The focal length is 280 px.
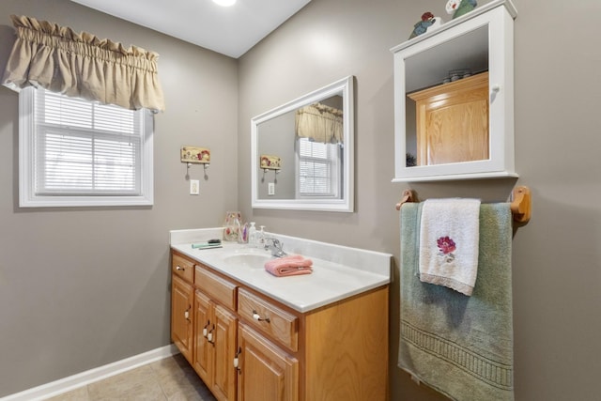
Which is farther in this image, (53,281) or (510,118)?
(53,281)

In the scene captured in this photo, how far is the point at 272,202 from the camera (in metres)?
2.13

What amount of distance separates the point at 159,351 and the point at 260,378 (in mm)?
1421

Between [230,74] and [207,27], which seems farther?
[230,74]

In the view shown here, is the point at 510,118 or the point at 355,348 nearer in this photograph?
the point at 510,118

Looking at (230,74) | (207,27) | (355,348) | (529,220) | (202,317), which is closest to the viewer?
(529,220)

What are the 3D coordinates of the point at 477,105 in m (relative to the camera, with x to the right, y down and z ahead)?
(0.67, -0.36, 1.06)

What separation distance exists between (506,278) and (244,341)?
110 centimetres

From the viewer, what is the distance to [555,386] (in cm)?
93

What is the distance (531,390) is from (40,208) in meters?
2.63

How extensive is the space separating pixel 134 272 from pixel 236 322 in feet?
3.80

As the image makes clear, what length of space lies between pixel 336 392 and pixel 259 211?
1453 mm

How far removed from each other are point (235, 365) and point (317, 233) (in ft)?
2.76

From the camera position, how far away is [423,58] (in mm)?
1182

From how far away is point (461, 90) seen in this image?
3.60 ft

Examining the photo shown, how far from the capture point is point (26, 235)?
5.66 feet

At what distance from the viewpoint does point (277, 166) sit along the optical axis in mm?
2107

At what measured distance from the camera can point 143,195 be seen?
2.12 m

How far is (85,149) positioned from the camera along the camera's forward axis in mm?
1924

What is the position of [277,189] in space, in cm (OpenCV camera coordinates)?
(-17, -8, 210)

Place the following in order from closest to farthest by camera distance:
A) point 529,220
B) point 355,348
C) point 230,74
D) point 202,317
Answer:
point 529,220 → point 355,348 → point 202,317 → point 230,74

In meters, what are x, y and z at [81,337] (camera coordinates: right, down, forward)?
(-1.49, 0.93, 1.90)

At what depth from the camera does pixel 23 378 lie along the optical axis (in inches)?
67.8
